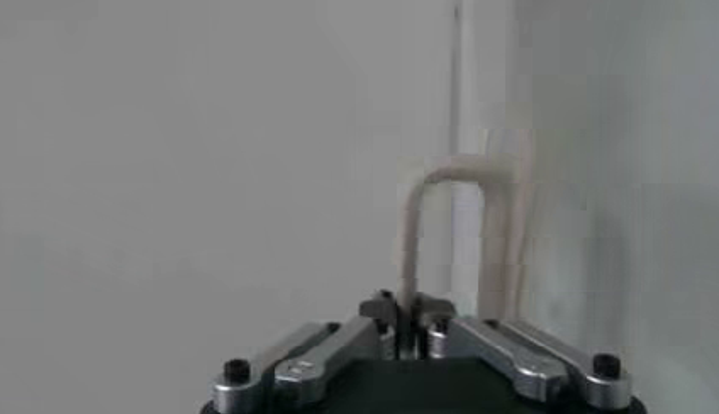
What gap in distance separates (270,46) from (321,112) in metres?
0.080

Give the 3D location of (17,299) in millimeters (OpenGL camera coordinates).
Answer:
(-346, -93, -575)

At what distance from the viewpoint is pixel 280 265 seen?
58.1 cm

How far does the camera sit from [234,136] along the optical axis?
1.806 ft

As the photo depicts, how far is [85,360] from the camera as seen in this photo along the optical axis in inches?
23.32

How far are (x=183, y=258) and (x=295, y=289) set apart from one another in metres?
0.118

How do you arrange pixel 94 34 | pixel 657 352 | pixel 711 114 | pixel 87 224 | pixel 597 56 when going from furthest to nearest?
pixel 87 224, pixel 94 34, pixel 597 56, pixel 657 352, pixel 711 114

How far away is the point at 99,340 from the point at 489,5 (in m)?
0.499

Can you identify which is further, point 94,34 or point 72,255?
point 72,255

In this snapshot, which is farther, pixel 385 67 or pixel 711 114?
pixel 385 67

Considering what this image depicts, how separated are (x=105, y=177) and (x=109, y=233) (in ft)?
0.186

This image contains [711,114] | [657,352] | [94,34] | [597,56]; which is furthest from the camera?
[94,34]

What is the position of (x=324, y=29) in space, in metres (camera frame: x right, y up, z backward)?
(-0.033, 0.171, -0.532)

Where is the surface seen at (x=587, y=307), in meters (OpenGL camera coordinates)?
(0.110, -0.048, -0.270)

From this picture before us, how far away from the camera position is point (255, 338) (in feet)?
1.955

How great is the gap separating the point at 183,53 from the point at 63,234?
0.218m

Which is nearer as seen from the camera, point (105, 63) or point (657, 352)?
point (657, 352)

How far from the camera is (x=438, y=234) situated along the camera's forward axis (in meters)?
0.582

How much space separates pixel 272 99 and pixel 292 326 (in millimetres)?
236

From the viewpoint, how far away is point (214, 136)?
0.550 m

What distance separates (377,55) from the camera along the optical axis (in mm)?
540

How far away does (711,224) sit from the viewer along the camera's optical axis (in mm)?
176

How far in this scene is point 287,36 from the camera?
0.532 meters
